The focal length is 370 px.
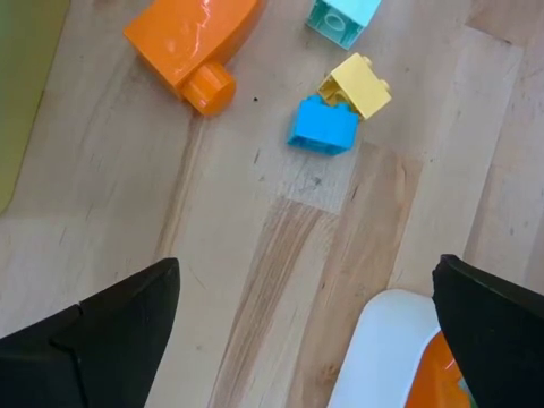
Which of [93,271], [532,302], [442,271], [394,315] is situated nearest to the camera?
[532,302]

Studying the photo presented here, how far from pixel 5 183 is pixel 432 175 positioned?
9.77 inches

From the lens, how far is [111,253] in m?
0.21

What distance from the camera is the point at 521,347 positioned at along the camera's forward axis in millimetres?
72

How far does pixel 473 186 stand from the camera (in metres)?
0.24

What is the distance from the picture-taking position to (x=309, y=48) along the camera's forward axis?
0.22m

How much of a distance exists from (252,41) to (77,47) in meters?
0.10

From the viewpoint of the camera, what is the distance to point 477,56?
235 millimetres

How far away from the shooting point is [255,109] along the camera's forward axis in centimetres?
22.0

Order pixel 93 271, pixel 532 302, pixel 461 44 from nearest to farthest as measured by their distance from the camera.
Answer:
pixel 532 302 < pixel 93 271 < pixel 461 44

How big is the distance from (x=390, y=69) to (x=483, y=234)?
0.399 feet

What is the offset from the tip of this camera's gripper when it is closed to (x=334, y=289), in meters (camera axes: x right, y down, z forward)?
(0.029, 0.033, 0.118)

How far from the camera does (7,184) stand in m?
0.20

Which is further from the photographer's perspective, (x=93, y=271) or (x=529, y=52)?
(x=529, y=52)

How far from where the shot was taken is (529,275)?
0.24 meters

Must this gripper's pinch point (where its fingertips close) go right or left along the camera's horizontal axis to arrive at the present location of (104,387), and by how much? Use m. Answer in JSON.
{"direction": "left", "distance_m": 0.041}

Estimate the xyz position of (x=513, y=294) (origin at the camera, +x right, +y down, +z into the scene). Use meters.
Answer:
(0.052, 0.019, 0.078)

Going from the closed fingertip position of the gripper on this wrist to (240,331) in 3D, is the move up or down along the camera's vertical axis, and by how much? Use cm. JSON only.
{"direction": "down", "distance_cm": 5.7}

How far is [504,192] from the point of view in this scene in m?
0.24

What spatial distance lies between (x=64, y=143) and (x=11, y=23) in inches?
2.57

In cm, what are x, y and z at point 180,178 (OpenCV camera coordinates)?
(-5.4, -1.5, 21.6)

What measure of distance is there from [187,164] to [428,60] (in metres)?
0.16

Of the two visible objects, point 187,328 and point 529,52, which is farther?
point 529,52

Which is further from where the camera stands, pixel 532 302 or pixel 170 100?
pixel 170 100

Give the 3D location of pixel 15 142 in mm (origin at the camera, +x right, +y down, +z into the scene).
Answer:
(-136, -33, 193)

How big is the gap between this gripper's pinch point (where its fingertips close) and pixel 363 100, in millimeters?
120

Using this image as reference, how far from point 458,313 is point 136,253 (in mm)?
176
